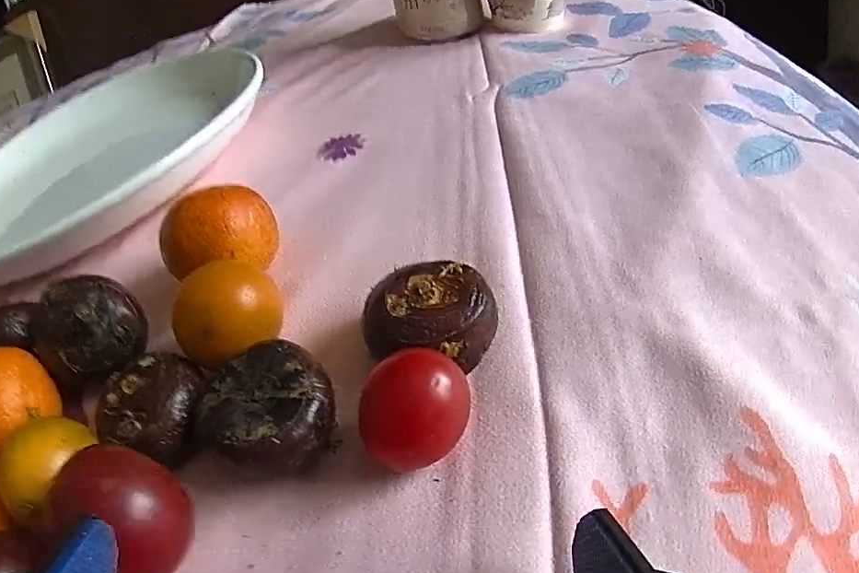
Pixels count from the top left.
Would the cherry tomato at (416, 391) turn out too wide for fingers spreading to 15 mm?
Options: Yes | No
Yes
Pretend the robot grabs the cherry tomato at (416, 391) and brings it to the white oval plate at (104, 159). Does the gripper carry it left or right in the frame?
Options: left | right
left
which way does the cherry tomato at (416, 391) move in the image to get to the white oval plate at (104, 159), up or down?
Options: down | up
up
